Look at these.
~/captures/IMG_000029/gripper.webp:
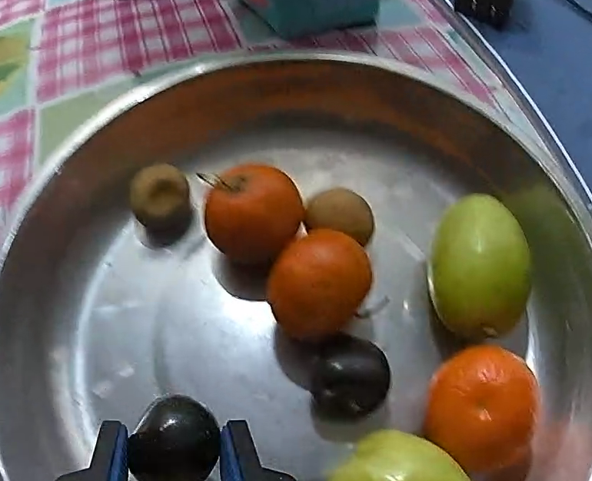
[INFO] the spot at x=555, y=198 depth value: 16 centimetres.
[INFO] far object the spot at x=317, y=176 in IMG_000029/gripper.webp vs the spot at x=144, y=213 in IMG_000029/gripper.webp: The spot at x=317, y=176 in IMG_000029/gripper.webp.
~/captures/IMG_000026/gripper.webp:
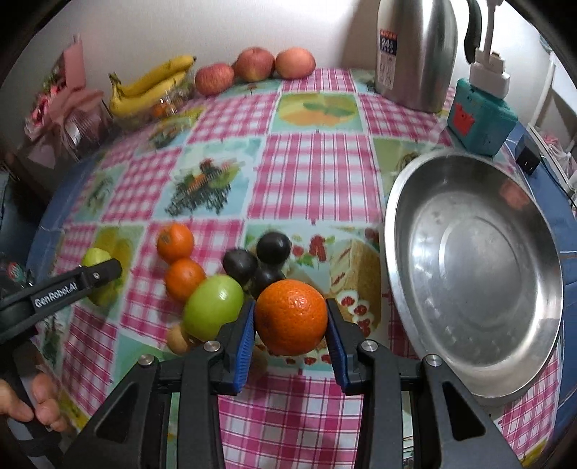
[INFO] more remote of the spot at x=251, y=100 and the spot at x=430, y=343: The spot at x=251, y=100.
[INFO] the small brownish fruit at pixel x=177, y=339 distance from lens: 13 centimetres.
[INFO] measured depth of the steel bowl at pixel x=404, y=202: 15 centimetres.
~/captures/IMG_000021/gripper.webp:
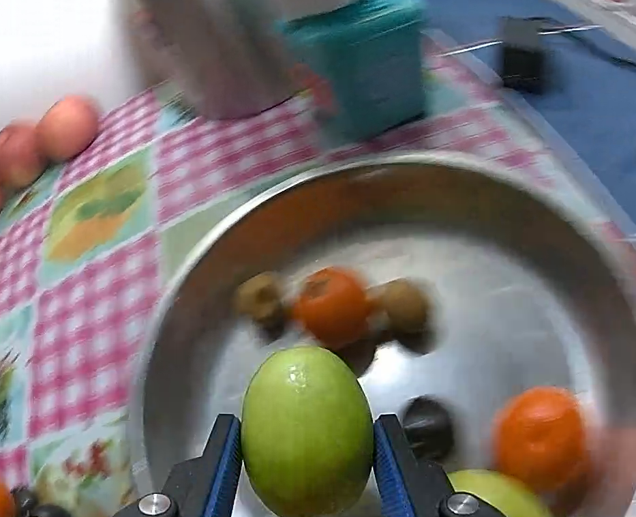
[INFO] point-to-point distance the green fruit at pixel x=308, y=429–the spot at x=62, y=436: 19 centimetres.
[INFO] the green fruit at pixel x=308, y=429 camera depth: 10 centimetres.
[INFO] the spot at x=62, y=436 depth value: 20 centimetres.
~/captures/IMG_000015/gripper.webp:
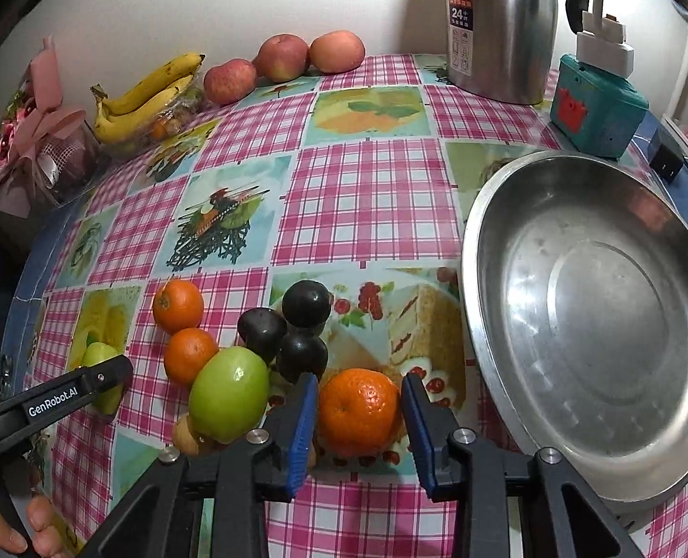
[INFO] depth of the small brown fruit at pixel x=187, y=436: 12 centimetres.
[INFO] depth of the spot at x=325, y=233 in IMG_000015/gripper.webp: 19 centimetres.
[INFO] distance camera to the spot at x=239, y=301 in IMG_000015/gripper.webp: 18 centimetres.
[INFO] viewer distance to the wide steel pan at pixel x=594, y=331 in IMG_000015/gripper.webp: 12 centimetres.
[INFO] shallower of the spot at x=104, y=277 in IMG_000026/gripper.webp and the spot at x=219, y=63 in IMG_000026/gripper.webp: The spot at x=104, y=277 in IMG_000026/gripper.webp.
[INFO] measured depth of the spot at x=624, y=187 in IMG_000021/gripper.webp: 20 centimetres.
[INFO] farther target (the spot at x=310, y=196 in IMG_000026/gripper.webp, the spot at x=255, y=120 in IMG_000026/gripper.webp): The spot at x=255, y=120 in IMG_000026/gripper.webp.
